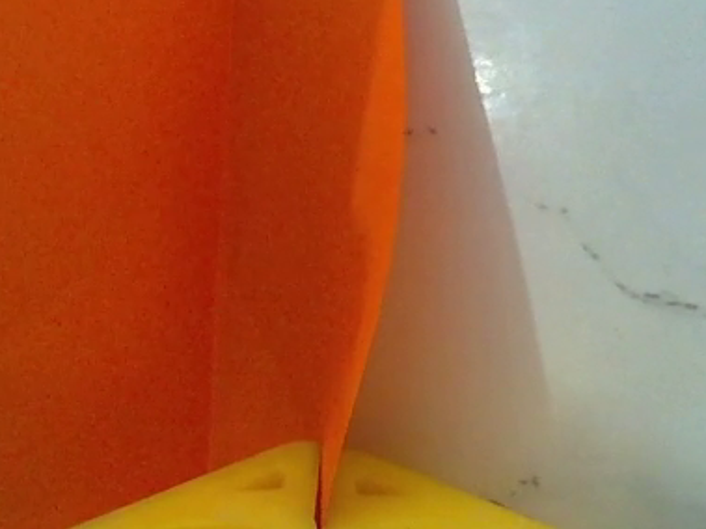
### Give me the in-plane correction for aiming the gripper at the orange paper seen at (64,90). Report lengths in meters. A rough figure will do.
0.03 m left / 0.05 m up

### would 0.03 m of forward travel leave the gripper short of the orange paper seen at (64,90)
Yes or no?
no

